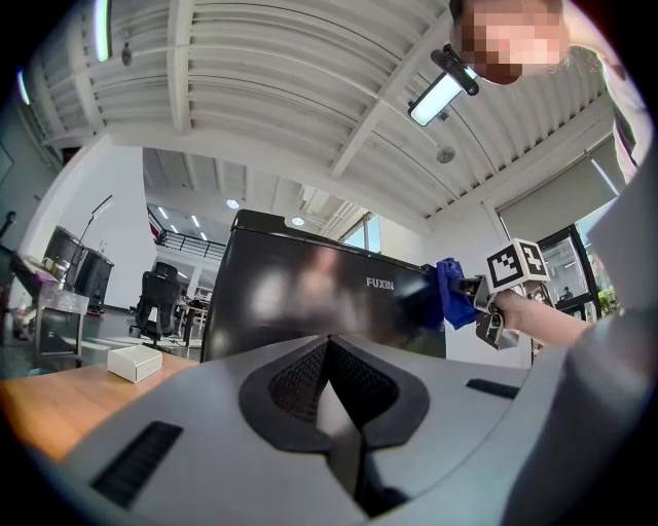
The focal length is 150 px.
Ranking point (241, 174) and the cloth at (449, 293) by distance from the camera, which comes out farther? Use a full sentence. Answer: As for point (241, 174) and the cloth at (449, 293), the farther away is point (241, 174).
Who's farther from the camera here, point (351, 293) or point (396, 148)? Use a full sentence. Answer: Of point (351, 293) and point (396, 148), the one sitting further away is point (396, 148).
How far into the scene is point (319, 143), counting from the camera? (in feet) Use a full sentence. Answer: The camera sees point (319, 143) at a depth of 5.0 feet.
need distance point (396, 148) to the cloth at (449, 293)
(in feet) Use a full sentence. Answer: As the crow flies, point (396, 148) to the cloth at (449, 293) is 6.1 feet.
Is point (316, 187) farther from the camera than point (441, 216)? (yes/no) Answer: no
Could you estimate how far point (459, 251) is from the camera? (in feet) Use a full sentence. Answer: The depth at point (459, 251) is 6.4 feet.
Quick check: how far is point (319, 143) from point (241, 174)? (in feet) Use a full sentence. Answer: The distance from point (319, 143) to point (241, 174) is 11.6 feet.
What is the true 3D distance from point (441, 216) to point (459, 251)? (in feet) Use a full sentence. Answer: The straight-line distance between point (441, 216) and point (459, 251) is 2.3 feet.
